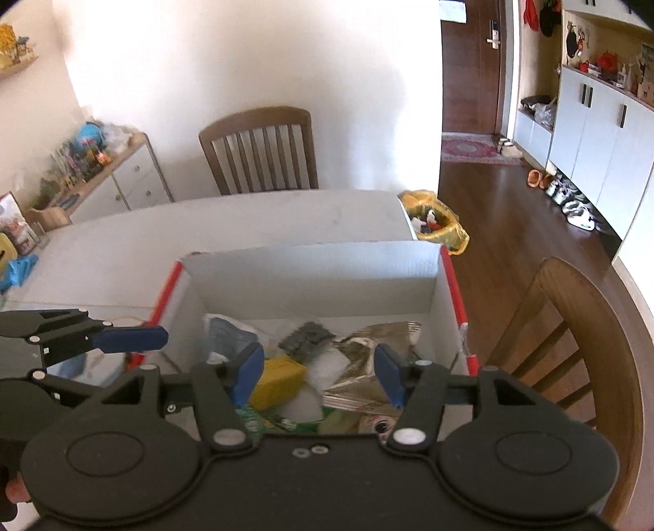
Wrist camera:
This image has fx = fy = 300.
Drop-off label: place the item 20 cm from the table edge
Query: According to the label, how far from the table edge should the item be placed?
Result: 20 cm
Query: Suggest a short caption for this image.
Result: Gripper above a box of mixed items
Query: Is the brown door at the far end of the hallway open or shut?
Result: Shut
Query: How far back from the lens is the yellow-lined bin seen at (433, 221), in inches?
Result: 49.2 in
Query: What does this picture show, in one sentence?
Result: A black gripper with blue-tipped jaws is held over an open white box of assorted items on a pale table, with wooden chairs, white cabinets and a dark door in the room beyond.
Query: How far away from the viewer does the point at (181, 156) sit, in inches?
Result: 47.4 in
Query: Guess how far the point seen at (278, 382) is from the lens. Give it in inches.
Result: 10.0 in
